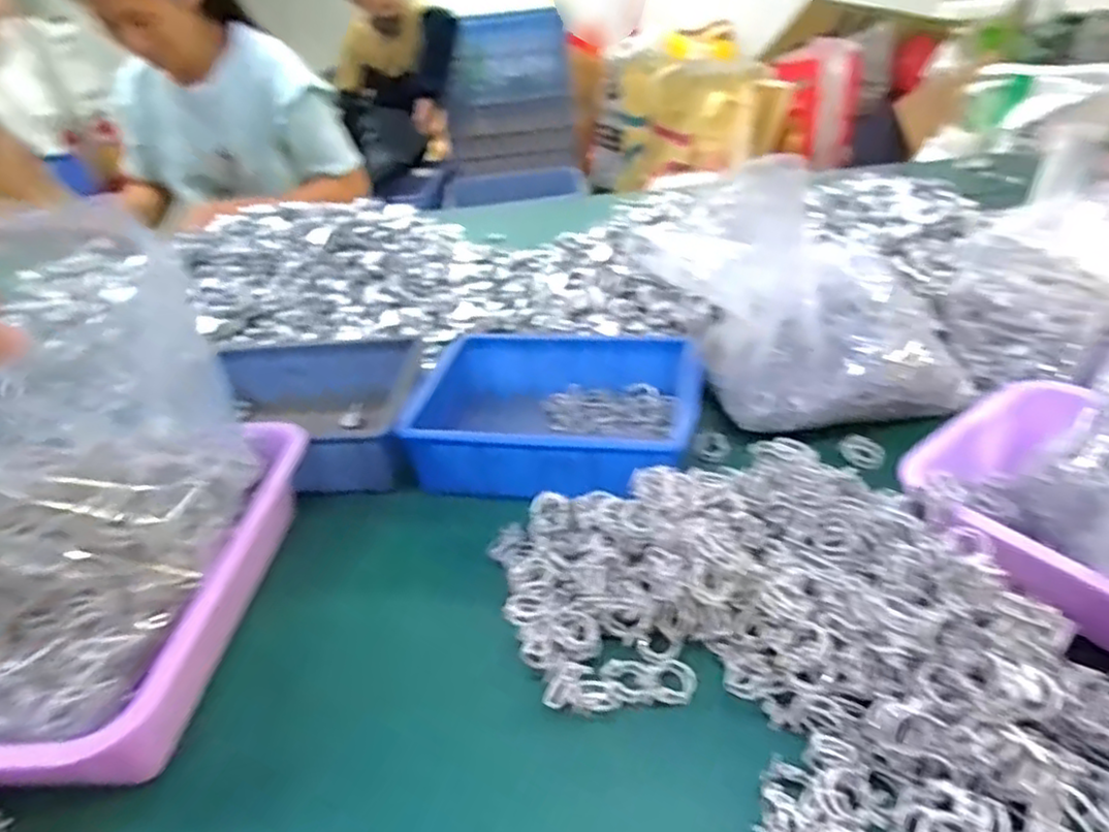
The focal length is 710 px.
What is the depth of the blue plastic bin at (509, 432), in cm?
64.6
